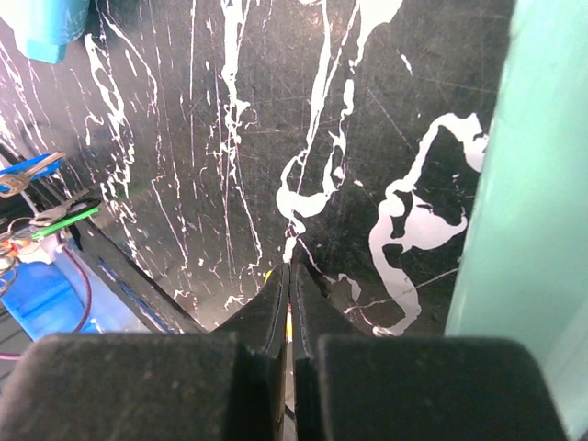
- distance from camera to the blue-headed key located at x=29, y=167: 28.5 centimetres
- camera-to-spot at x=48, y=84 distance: 24.0 centimetres
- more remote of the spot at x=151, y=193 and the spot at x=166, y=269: the spot at x=166, y=269
